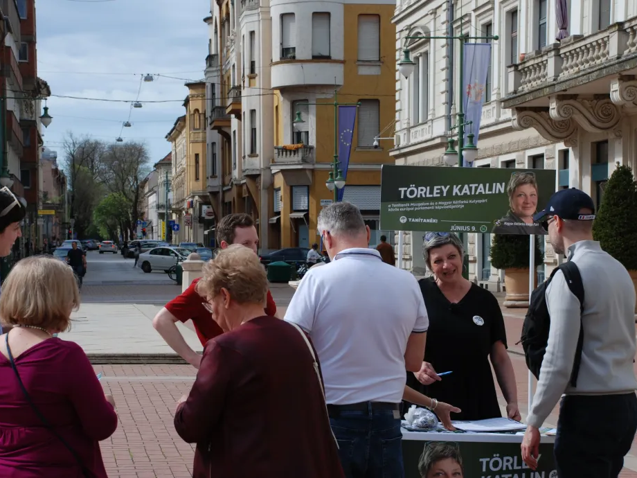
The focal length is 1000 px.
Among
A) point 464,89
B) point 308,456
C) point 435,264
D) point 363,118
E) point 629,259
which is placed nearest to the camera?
point 308,456

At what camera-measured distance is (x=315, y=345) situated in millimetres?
4176

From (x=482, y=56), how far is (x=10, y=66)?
109ft

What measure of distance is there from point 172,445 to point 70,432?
4979 mm

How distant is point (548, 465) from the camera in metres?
4.81

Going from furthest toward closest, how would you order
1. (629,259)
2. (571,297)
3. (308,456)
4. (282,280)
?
(282,280) > (629,259) > (571,297) > (308,456)

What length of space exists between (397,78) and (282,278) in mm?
9062

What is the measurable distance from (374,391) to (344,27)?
46270mm

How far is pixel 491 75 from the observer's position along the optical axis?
2917 centimetres

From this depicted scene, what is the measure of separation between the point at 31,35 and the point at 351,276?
7121 centimetres

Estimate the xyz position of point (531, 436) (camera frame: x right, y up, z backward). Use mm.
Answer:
(918, -849, -4338)

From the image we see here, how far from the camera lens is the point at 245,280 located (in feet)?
11.0

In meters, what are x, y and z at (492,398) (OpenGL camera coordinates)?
(0.92, -0.84, -5.31)

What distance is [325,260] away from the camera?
116 ft

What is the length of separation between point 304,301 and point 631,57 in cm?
1646

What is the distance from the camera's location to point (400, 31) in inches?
1470

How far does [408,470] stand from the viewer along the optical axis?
4.74 m

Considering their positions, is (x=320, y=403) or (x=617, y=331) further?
(x=617, y=331)

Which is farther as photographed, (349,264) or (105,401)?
(349,264)

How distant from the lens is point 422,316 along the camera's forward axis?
4390 mm

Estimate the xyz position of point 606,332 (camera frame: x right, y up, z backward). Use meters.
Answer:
(1.19, -0.39, -4.14)

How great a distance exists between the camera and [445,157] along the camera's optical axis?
83.7 ft

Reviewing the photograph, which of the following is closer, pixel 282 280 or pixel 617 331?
pixel 617 331
